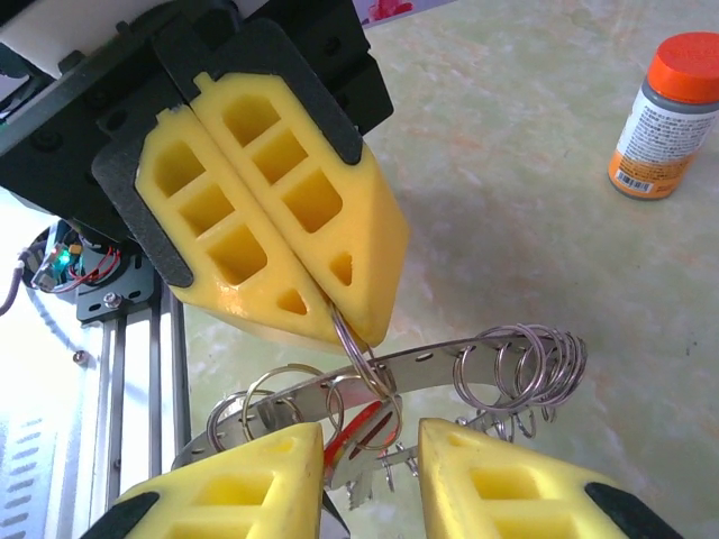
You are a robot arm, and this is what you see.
axial distance tip to the orange-capped bottle:
23.0cm
sideways and up-down end effector shift to the orange-capped bottle:
right: 20.2cm, then up: 4.8cm
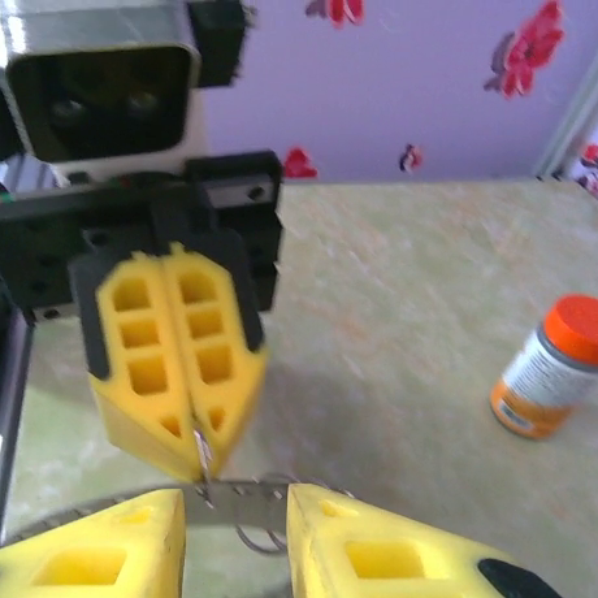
axial distance tip to the white label at (542, 380):
23.4cm
